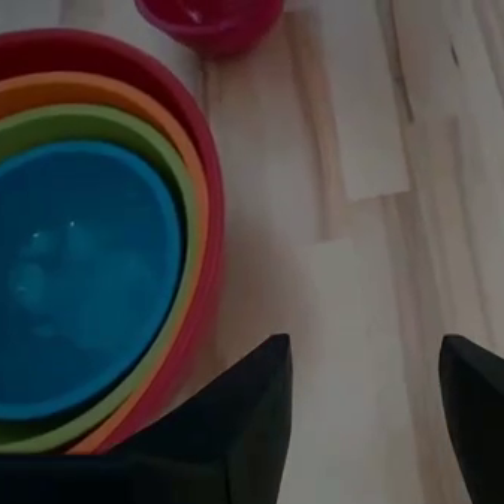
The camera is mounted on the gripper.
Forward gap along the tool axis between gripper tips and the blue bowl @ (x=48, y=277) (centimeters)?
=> 18.1 centimeters
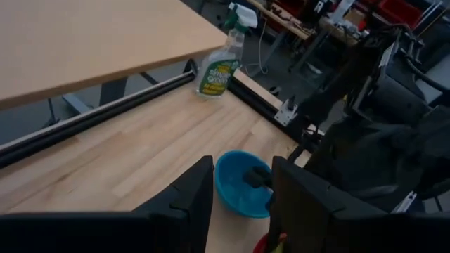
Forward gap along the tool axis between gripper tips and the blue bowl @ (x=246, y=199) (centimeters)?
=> 32.2 centimeters
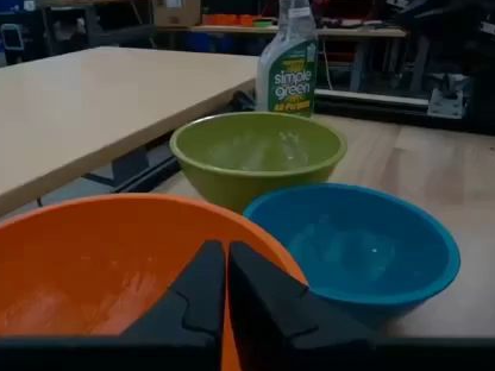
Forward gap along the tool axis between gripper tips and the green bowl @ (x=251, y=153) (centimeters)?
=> 38.1 centimeters
